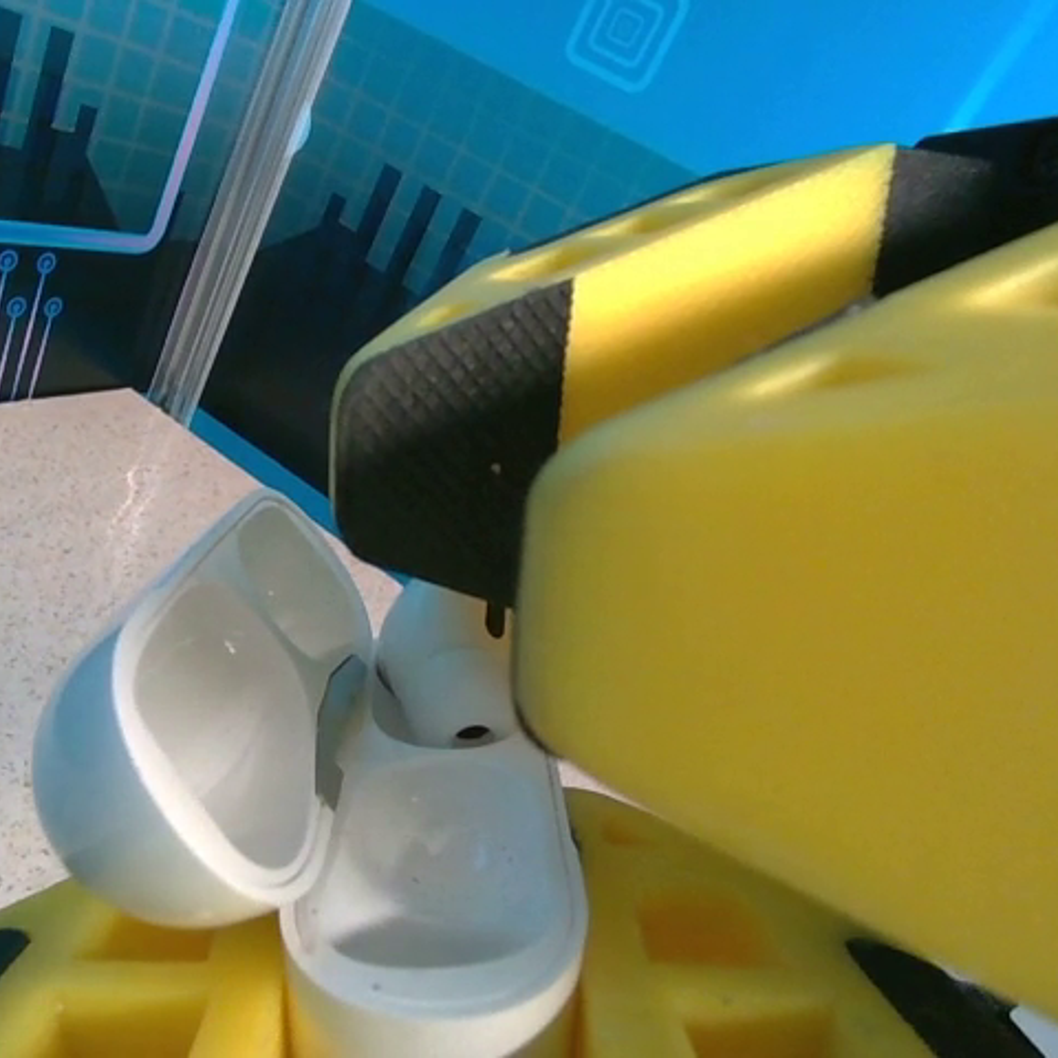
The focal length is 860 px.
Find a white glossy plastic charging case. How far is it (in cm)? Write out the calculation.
Location: (232, 772)
Edge pixels: (122, 619), (576, 979)
Apparent size = √((576 - 122)² + (979 - 619)²) = 579 px
Real size ≈ 3.9 cm
Depth = focal length × real size / apparent size = 860 × 3.9 / 579 = 5.8 cm
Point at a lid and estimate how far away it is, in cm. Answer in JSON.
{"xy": [241, 660], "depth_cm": 7.1}
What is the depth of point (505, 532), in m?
0.076
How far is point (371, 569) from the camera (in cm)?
76.8
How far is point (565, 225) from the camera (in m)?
0.708
